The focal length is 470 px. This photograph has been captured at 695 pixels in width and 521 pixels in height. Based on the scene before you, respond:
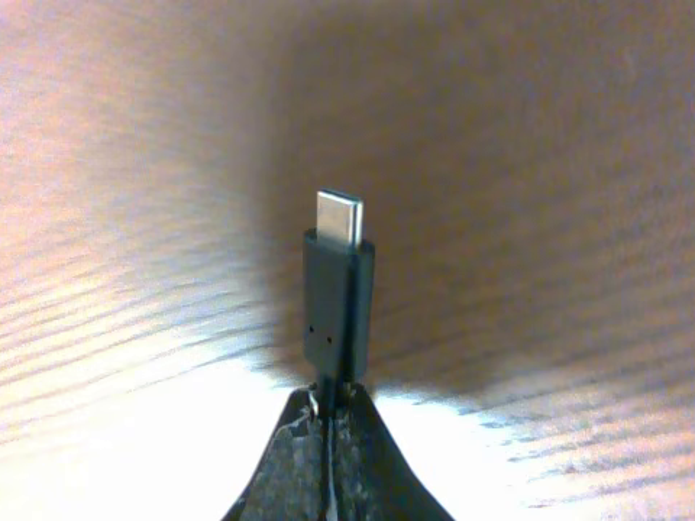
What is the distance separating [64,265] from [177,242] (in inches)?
1.18

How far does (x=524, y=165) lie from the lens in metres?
0.093

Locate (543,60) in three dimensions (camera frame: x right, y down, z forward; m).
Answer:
(0.036, -0.037, 0.089)

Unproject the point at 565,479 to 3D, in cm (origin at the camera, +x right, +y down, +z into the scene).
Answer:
(4.8, 4.8, 10.6)

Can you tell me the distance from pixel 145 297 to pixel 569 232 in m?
0.093

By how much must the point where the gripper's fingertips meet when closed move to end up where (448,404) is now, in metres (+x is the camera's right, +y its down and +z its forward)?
(0.029, -0.003, 0.011)

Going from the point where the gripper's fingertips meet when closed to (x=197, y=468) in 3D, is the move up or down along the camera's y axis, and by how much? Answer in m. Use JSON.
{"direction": "down", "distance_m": 0.018}

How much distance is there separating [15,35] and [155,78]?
34mm

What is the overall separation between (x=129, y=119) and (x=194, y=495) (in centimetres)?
9.3

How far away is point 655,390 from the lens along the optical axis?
0.100 metres

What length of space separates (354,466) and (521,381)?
5.2 cm

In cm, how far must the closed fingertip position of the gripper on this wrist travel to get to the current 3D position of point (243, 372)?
2.4

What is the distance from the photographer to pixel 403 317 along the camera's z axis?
0.335 feet

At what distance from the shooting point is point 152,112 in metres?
0.097

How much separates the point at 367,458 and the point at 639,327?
0.065 metres

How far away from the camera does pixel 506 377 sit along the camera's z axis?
0.103m

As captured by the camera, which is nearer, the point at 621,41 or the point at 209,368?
the point at 621,41

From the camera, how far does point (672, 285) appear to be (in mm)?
95

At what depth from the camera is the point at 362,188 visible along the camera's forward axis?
9.7cm

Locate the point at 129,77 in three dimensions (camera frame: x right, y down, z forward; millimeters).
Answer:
(-46, -39, 96)

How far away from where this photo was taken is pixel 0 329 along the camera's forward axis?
113 mm

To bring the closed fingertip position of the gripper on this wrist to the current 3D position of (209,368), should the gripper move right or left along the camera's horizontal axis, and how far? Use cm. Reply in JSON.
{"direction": "left", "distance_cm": 2.6}

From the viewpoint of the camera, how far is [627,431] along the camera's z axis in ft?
0.337
